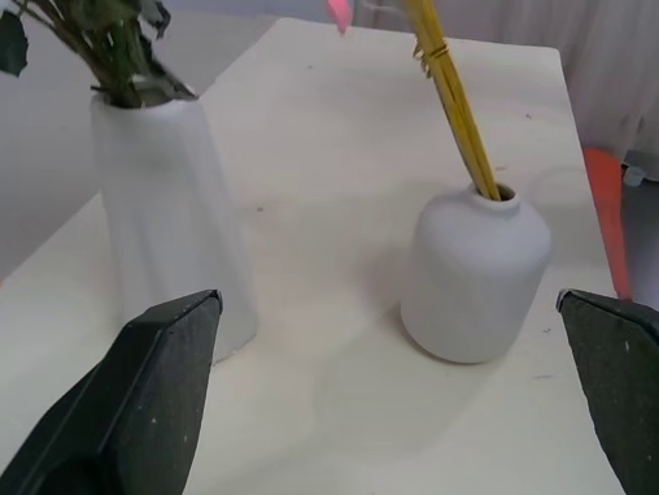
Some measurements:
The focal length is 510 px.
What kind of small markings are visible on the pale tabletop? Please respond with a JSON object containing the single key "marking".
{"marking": "dark specks"}
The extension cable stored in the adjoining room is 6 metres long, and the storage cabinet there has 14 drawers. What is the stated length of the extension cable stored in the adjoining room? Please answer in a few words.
6 metres
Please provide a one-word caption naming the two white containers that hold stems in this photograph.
Vases
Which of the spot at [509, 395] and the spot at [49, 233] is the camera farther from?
spot at [49, 233]
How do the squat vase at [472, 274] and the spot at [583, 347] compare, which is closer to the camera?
spot at [583, 347]
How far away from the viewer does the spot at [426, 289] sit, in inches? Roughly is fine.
10
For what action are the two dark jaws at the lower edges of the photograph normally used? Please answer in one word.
Grasping
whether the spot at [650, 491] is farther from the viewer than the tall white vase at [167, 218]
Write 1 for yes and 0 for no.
0
